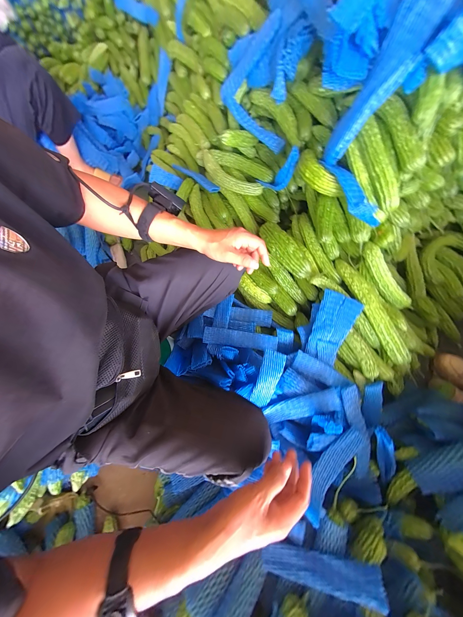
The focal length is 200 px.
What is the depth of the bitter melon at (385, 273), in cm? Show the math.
Edge pixels: (364, 245), (403, 308)
Physical size: about 22.4 cm
Size in the image = sqrt((403 - 364)^2 + (308 - 245)^2) = 74 px
Distance from the camera = focal length * physical size / size in the image = 200 * 22.4 / 74 = 60.5 cm
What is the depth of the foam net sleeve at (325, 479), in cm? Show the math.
Edge pixels: (353, 429), (305, 517)
Physical size: about 24.3 cm
Size in the image = sqrt((353 - 305)^2 + (517 - 429)^2) = 100 px
Distance from the camera = focal length * physical size / size in the image = 200 * 24.3 / 100 = 48.6 cm
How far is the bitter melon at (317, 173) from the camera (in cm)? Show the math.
Edge pixels: (301, 153), (339, 196)
Physical size: about 15.8 cm
Size in the image = sqrt((339 - 301)^2 + (196 - 153)^2) = 57 px
Distance from the camera = focal length * physical size / size in the image = 200 * 15.8 / 57 = 55.4 cm
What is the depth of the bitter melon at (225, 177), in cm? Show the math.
Edge pixels: (202, 154), (261, 193)
Physical size: about 26.2 cm
Size in the image = sqrt((261 - 202)^2 + (193 - 154)^2) = 71 px
Distance from the camera = focal length * physical size / size in the image = 200 * 26.2 / 71 = 73.8 cm
